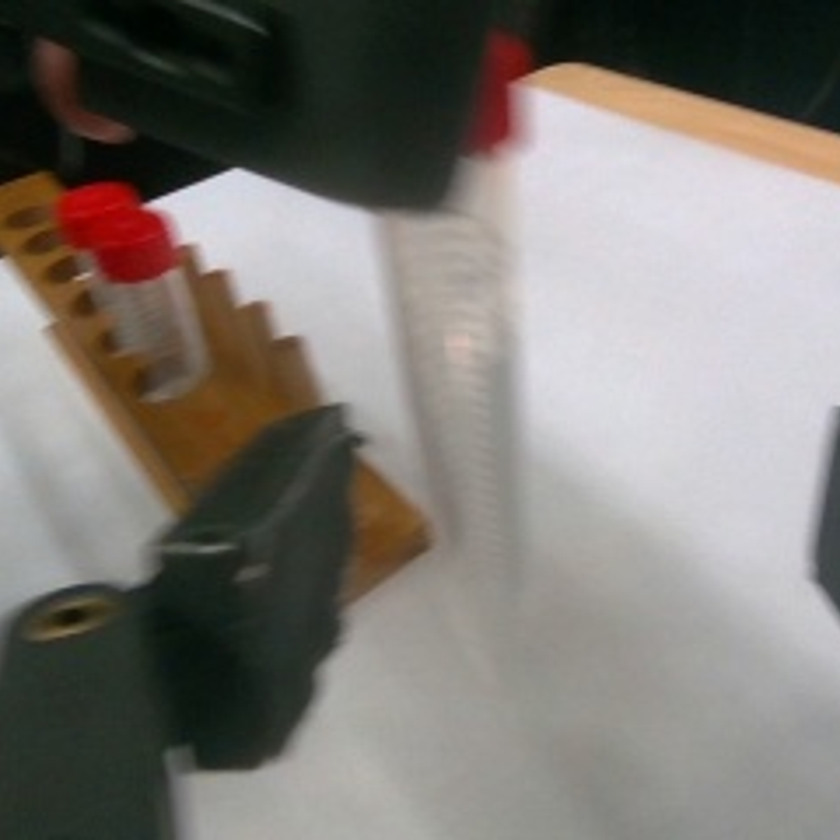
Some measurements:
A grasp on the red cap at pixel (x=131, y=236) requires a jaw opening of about 1.9 cm.
